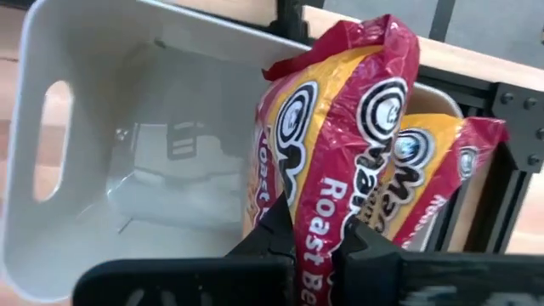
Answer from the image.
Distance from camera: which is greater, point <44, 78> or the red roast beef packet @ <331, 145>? Point <44, 78>.
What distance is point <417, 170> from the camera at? Approximately 0.106 metres.
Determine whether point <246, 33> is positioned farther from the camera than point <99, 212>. No.
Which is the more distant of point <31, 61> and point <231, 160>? Point <231, 160>.
